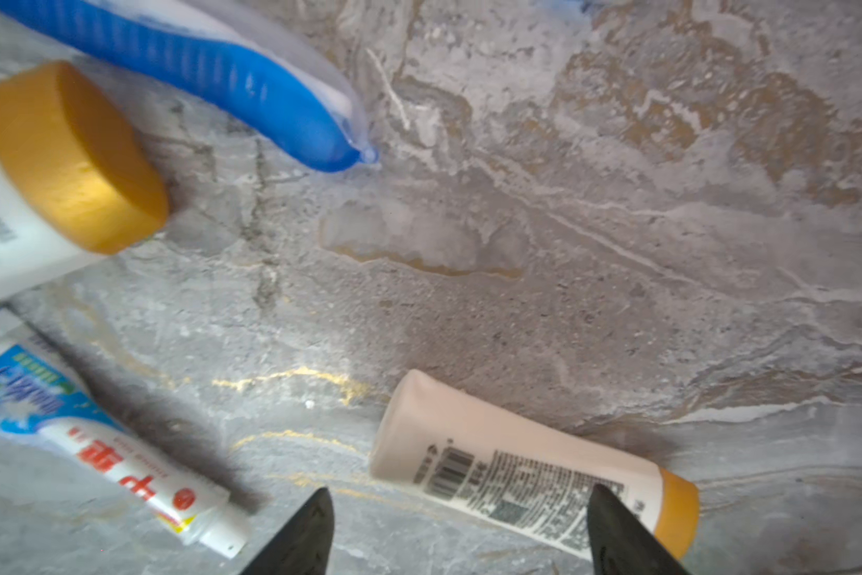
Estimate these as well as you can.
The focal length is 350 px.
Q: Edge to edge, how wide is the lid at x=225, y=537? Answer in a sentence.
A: I'd estimate 1.6 centimeters.
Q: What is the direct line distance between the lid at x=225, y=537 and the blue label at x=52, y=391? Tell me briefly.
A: Just about 7.2 centimeters.
